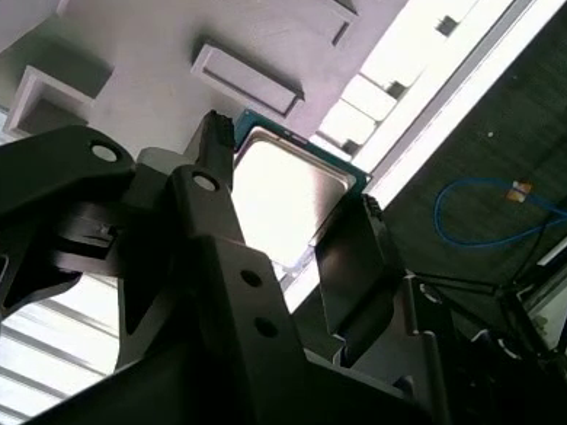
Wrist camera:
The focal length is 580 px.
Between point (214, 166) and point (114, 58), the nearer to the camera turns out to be point (214, 166).
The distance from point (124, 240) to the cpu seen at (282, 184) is 5 centimetres.
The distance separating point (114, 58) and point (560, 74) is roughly 113 centimetres.
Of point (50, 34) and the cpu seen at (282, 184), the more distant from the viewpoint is point (50, 34).
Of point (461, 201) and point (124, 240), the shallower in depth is point (124, 240).
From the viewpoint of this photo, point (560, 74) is 119 centimetres away.
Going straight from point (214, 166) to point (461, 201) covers 129 centimetres.
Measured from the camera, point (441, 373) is 9 centimetres away.
